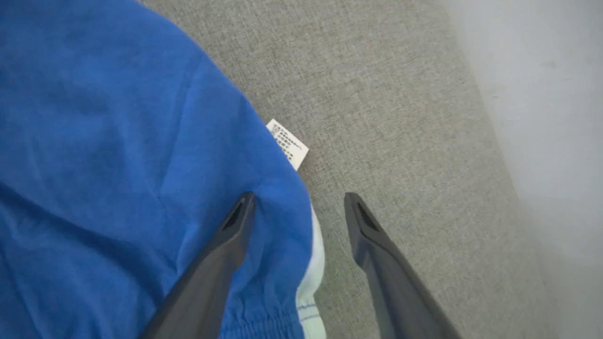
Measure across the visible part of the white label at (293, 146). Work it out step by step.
Physical size ≈ 2.8 cm
Edges: (275, 119), (303, 161)
Size in pixels = sqrt((303 - 275)^2 + (161 - 119)^2) = 50 px
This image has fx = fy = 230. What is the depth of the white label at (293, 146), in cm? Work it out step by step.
Depth = focal length * physical size / size in pixels = 230 * 2.8 / 50 = 12.9 cm
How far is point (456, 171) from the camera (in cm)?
17.0
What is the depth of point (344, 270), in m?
0.141
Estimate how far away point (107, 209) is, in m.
0.097
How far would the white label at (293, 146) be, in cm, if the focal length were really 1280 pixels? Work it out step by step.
Depth = focal length * physical size / size in pixels = 1280 * 2.8 / 50 = 71.7 cm
